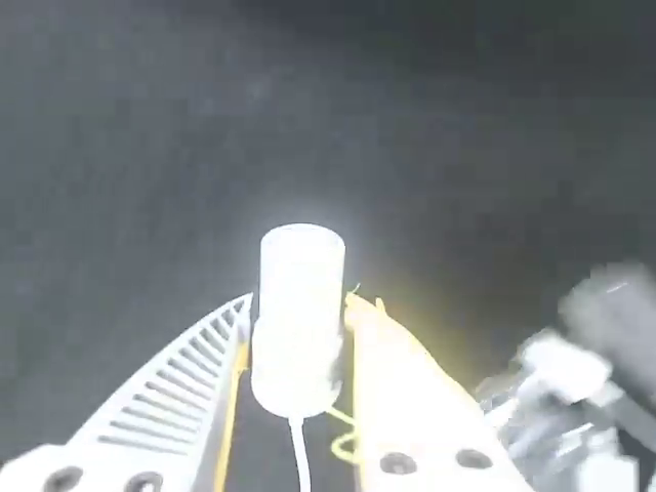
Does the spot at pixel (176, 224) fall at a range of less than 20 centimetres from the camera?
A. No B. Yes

A

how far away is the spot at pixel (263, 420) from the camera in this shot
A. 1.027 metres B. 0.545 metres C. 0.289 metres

C

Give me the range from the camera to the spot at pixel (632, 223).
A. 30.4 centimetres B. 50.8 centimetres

A

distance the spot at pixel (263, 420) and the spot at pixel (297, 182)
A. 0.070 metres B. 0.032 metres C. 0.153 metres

C

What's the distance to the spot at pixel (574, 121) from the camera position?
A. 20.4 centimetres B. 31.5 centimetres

B

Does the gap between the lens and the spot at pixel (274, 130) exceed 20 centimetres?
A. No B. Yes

B

